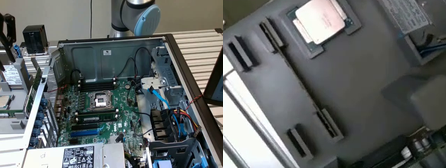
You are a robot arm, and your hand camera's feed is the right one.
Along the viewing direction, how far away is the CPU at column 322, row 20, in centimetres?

It's 30.7 centimetres away.

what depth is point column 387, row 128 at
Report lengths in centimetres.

33.0 centimetres.

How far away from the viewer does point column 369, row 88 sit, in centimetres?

Looks like 32.7 centimetres.

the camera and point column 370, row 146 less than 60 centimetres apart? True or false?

true

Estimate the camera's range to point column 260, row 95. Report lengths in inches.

Its depth is about 12.8 inches.

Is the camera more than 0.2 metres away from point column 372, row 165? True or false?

true

